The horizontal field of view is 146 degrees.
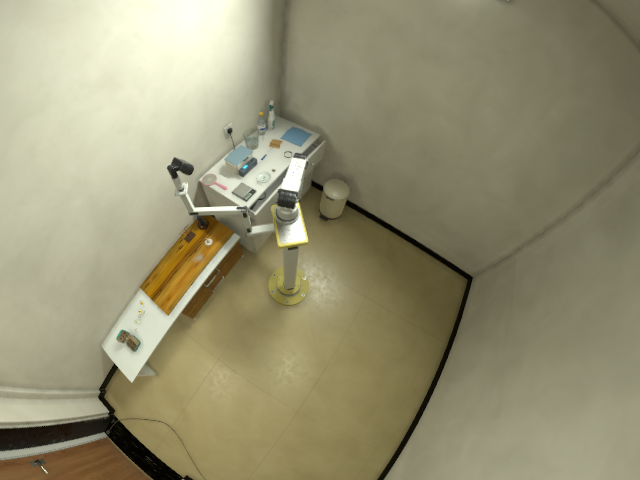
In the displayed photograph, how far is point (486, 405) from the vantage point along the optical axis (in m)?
1.125

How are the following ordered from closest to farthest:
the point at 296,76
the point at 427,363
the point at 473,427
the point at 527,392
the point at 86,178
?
the point at 86,178
the point at 527,392
the point at 473,427
the point at 296,76
the point at 427,363

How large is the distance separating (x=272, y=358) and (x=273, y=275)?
73.0cm

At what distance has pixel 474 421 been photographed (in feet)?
3.668

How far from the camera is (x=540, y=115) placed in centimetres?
94.7

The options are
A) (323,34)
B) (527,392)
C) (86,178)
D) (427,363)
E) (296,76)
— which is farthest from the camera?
(427,363)

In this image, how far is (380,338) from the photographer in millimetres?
2091

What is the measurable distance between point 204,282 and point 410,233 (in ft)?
6.557

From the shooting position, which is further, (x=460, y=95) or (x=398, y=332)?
(x=398, y=332)

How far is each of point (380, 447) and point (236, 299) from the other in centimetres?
186.6

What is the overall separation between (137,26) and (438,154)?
1.989 m

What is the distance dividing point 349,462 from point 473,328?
63.38 inches

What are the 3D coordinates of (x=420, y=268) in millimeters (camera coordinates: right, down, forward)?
(1050, 298, 2463)

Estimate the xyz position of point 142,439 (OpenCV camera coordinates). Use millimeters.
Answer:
(-1592, 1790, 1324)

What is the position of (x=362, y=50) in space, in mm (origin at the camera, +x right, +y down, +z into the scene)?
(280, -1247, 1304)

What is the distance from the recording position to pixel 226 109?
150.4 cm

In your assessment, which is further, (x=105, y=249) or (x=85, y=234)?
(x=105, y=249)

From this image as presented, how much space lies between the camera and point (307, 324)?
2.078 m

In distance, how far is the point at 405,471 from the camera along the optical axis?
4.216ft

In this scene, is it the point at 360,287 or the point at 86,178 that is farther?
the point at 360,287

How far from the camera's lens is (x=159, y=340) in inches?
56.99

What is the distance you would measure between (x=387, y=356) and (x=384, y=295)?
1.900ft

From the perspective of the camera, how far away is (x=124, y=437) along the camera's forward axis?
1275 mm
